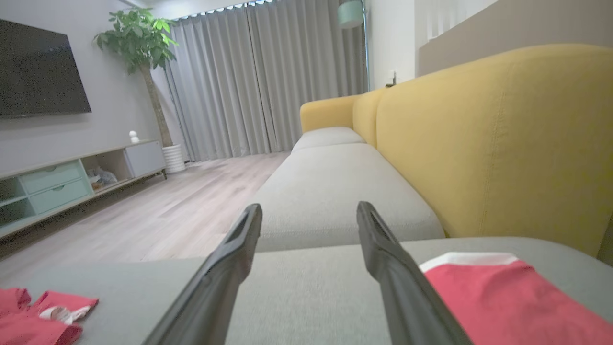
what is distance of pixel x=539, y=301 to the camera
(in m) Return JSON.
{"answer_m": 0.217}
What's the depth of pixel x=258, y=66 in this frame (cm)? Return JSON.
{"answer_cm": 332.5}
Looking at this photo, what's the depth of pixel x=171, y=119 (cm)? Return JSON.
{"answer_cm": 352.7}
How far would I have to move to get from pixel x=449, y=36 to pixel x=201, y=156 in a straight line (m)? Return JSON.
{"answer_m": 3.602}
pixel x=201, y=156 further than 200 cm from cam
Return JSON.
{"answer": true}
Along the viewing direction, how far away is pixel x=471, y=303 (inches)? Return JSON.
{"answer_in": 8.6}
